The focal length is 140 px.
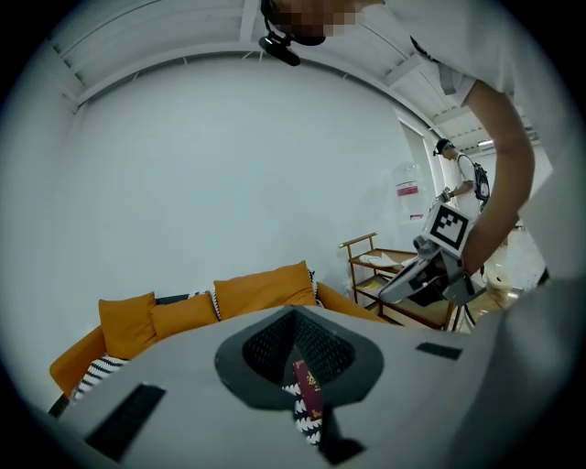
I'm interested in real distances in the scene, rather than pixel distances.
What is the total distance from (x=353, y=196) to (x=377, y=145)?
2.584 feet

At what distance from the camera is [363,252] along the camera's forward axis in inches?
43.38

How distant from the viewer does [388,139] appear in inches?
50.63

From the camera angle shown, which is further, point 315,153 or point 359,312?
point 315,153

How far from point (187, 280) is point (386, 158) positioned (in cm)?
213.2

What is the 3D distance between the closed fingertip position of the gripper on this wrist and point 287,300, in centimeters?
67.0

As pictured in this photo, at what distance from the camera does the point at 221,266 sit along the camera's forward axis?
2.651 ft

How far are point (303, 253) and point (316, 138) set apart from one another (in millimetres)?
926

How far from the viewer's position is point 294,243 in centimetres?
94.9

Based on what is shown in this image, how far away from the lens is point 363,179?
3.698 ft

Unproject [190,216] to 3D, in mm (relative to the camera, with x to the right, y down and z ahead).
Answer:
(-619, -121, 750)

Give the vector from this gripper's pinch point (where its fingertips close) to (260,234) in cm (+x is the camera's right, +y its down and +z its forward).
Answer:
(-20.4, -6.1, 77.4)

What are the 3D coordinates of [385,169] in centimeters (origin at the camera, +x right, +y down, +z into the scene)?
(99.6, -70.3, 122.6)

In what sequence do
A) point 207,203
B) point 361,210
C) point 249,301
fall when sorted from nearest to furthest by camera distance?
point 249,301 → point 207,203 → point 361,210

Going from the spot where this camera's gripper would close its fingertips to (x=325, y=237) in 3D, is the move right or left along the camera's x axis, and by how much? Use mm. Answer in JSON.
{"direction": "right", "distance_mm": 250}

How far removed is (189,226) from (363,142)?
167.3 centimetres

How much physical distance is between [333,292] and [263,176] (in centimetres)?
87.2

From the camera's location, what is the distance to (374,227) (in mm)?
1163

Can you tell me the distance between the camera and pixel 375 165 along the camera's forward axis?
3.883 ft

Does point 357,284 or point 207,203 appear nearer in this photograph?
point 207,203

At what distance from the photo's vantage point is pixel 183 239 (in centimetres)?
73.3

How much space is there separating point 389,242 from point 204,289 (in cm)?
162.8

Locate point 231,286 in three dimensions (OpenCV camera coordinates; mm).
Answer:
(-326, 275, 704)

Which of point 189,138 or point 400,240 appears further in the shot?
point 400,240

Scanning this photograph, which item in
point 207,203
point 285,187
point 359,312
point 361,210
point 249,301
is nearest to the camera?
point 359,312

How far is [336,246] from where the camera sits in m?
1.046

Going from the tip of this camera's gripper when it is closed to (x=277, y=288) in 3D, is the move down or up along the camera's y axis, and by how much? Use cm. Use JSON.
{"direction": "down", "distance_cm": 22.9}
